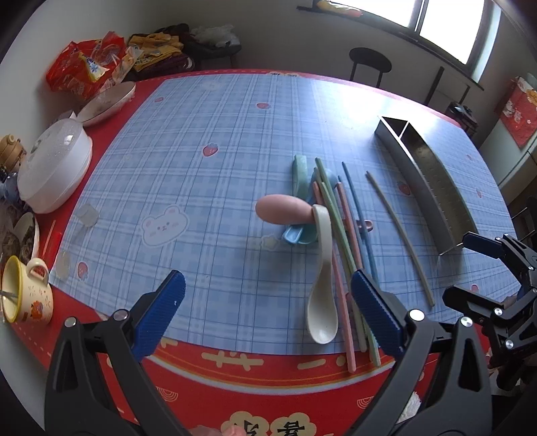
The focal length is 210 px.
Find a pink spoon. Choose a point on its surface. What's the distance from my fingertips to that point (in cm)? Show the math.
Where the fingertips would meet: at (268, 269), depth ≈ 13.1 cm
Pink spoon: at (280, 210), depth ≈ 21.8 cm
Ahead = object depth - fingertip depth = 21.8 - 13.1 = 8.7 cm
Right of the fingertips ≈ 1.3 cm
Down from the fingertips ≈ -4.1 cm
Straight-line distance = sqrt(ahead^2 + right^2 + down^2) = sqrt(8.7^2 + 1.3^2 + (-4.1)^2) = 9.7 cm
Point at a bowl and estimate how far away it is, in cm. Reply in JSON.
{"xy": [107, 101], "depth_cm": 40.1}
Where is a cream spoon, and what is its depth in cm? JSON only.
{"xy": [322, 268], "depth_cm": 19.6}
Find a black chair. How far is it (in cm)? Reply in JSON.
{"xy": [369, 64], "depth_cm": 81.1}
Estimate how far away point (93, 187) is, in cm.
26.9
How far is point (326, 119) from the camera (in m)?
0.369
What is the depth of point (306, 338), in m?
0.186
